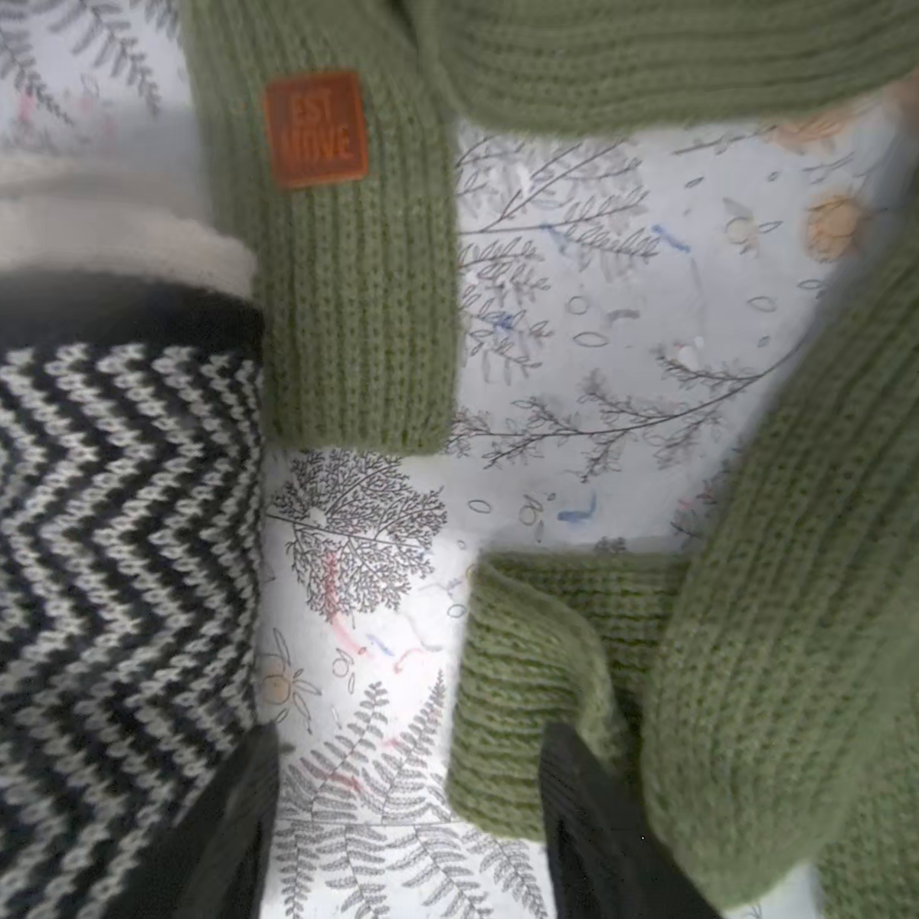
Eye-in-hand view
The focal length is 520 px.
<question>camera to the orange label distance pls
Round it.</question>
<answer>About 16 cm.</answer>
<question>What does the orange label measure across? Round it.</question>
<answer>About 3 cm.</answer>
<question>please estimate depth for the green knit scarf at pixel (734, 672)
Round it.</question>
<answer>About 15 cm.</answer>
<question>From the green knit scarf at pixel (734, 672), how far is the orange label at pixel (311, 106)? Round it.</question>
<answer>About 21 cm.</answer>
